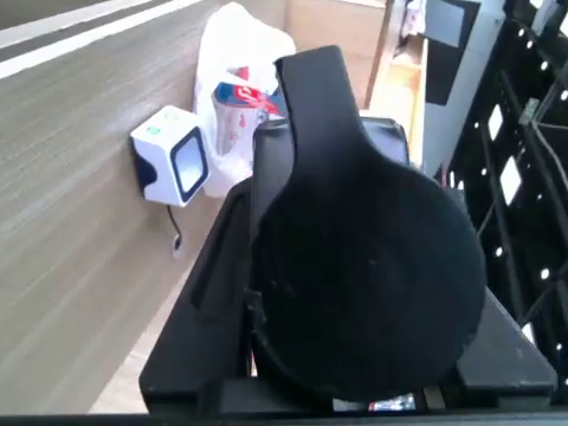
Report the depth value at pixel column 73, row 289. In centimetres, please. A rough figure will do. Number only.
48

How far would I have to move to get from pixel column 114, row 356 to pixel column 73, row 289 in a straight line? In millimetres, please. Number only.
186

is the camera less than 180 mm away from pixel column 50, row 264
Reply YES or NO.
NO.

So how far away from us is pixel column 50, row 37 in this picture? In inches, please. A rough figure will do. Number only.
17

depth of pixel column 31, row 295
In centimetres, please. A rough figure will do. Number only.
41

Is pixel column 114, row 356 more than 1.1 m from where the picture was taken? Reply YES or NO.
NO.

